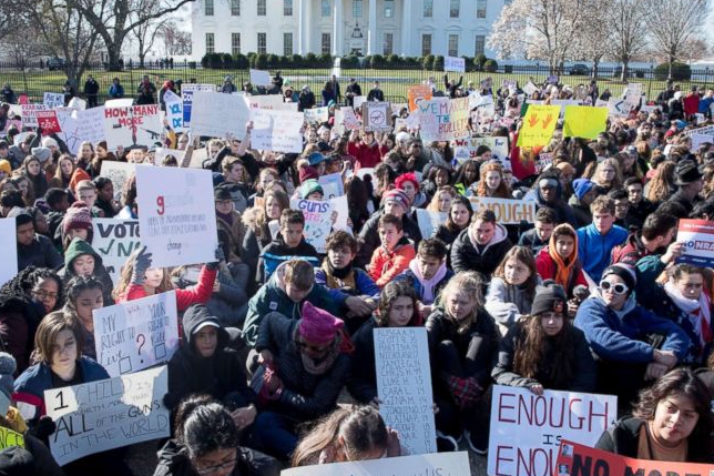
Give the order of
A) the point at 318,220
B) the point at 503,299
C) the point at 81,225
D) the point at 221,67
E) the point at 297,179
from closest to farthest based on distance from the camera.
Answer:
the point at 503,299 < the point at 81,225 < the point at 318,220 < the point at 297,179 < the point at 221,67

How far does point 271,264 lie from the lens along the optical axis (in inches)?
271

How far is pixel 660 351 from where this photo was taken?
5077 mm

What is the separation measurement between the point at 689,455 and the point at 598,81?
46108mm

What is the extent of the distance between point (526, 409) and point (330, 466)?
6.38 ft

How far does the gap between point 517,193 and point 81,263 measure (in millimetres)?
5850

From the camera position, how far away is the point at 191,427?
10.9ft

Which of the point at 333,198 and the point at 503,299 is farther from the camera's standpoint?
the point at 333,198

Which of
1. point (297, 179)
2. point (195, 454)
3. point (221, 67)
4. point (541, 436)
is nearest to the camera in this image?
point (195, 454)

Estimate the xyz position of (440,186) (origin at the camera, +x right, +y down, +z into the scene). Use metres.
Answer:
(1.06, -0.65, 9.28)

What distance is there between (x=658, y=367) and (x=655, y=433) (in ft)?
4.89

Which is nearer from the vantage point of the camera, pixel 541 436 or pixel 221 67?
pixel 541 436

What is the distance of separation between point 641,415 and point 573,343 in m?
1.34

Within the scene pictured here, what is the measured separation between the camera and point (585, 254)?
7.00m

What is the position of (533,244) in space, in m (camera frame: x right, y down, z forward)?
(1.76, 0.07, 7.28)

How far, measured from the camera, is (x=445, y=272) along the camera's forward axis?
6.56 meters

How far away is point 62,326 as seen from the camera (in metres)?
4.62

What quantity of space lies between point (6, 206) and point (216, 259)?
2798 millimetres

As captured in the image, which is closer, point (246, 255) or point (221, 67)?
point (246, 255)

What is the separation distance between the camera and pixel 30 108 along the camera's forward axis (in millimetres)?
16901

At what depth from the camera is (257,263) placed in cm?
749

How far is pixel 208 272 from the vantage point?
262 inches

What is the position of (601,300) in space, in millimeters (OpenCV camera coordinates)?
(1770, 450, 5302)
